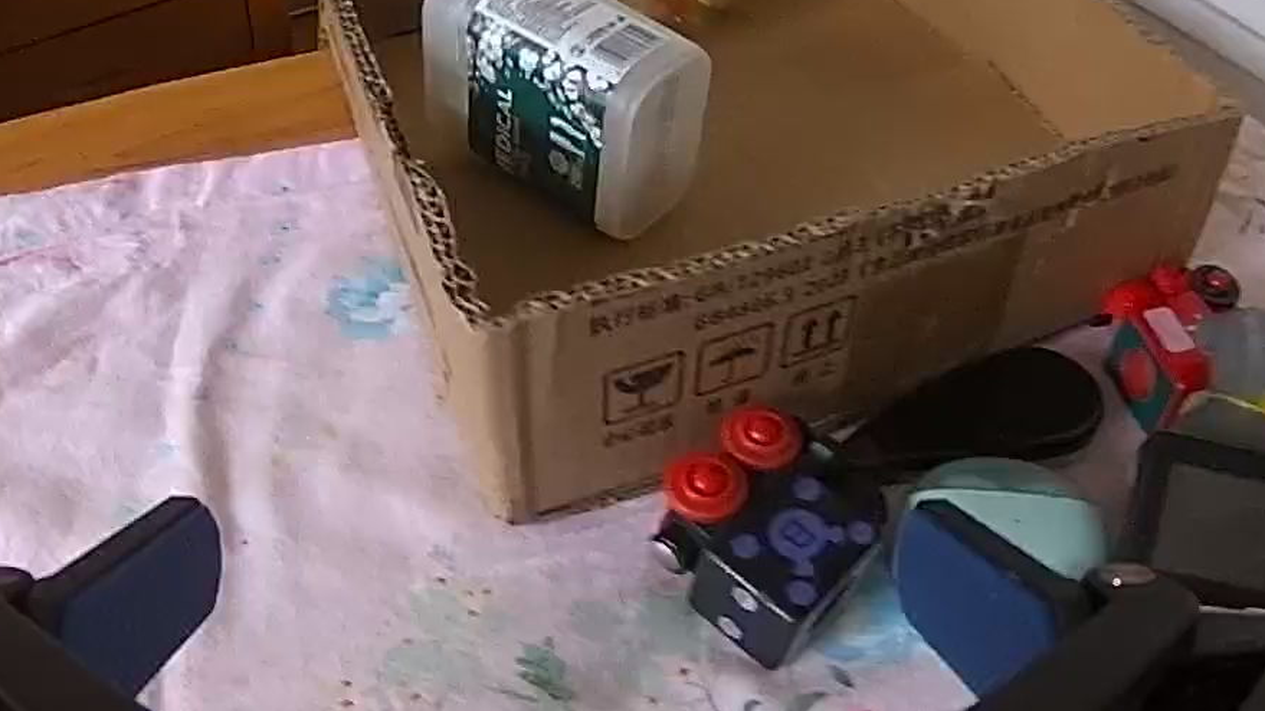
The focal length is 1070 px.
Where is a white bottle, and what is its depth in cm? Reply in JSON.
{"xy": [583, 97], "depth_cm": 29.9}
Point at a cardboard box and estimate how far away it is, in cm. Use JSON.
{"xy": [950, 143], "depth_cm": 37.4}
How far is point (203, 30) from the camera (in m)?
1.144
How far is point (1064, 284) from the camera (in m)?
0.298
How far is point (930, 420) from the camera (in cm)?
28.5
